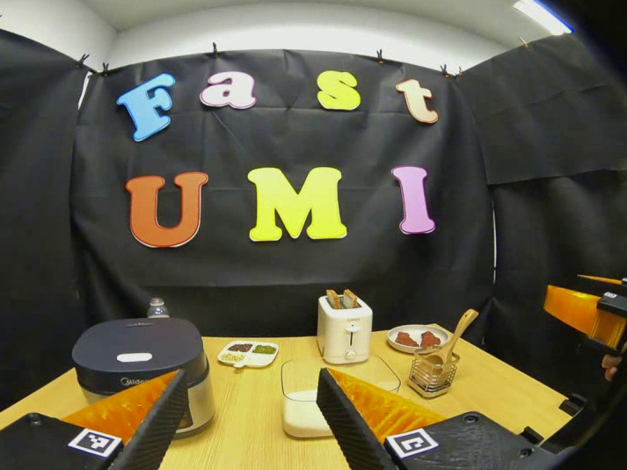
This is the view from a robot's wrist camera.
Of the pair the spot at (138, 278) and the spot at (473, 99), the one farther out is the spot at (473, 99).
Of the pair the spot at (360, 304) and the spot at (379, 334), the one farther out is the spot at (379, 334).
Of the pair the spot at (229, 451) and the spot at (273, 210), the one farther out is the spot at (273, 210).
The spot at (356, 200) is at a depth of 98.3cm.
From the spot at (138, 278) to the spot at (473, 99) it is 159.7cm.
